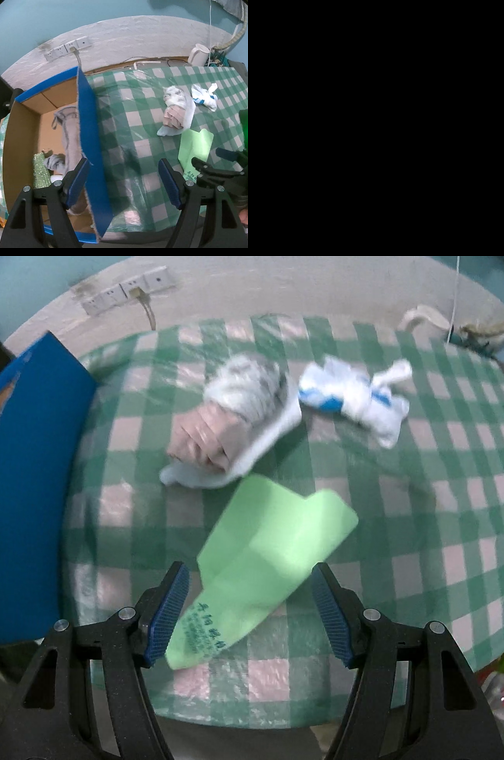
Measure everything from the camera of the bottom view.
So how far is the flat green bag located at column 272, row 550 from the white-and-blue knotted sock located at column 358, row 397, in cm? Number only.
13.8
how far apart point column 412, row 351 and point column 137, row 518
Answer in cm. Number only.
35.7
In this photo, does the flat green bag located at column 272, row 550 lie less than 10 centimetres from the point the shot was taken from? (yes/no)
No
